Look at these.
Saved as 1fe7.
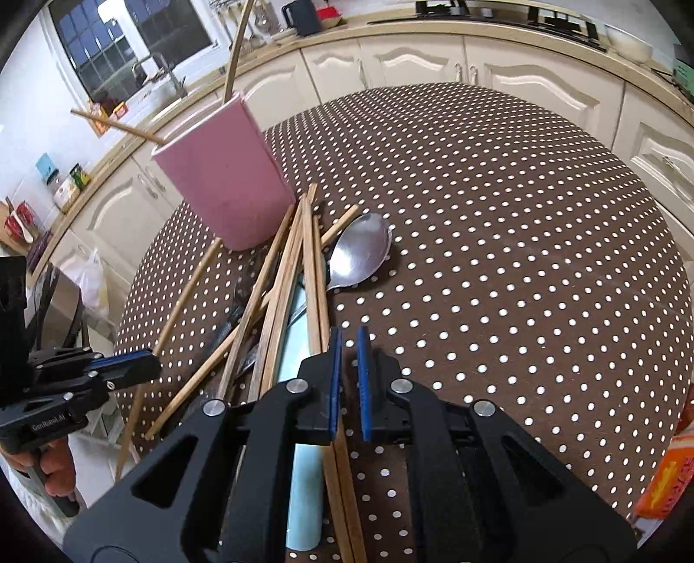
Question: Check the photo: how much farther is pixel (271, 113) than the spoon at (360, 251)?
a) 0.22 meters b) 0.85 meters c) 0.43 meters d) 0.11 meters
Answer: b

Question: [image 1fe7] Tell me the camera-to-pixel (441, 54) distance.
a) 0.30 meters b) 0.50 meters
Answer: b

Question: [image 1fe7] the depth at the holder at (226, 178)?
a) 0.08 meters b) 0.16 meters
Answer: b

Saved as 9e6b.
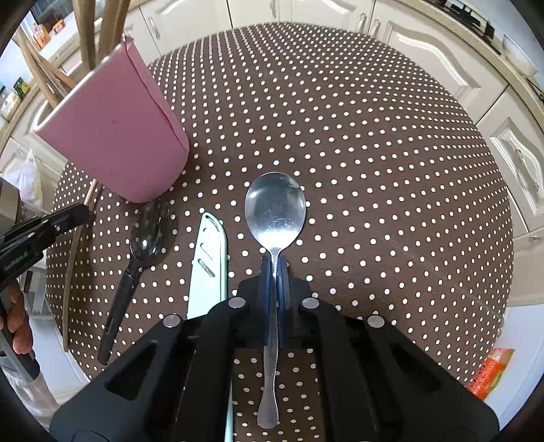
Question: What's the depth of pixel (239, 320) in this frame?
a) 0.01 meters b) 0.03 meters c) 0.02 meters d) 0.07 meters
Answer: d

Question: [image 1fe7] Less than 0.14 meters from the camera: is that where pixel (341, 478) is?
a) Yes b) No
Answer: a

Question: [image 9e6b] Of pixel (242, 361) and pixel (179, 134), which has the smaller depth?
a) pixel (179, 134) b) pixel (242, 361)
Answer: b

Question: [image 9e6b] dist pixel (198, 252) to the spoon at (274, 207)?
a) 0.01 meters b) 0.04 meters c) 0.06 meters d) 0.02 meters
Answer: c

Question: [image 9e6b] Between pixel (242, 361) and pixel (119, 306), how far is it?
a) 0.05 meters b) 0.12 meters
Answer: b

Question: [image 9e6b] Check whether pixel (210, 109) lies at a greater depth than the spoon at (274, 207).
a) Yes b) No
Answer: a

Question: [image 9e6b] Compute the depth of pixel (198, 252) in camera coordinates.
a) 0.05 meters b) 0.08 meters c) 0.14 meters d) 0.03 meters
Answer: c

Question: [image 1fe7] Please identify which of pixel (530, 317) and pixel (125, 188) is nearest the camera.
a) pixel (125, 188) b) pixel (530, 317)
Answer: b

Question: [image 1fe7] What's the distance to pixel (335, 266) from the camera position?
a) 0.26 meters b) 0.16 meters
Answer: b

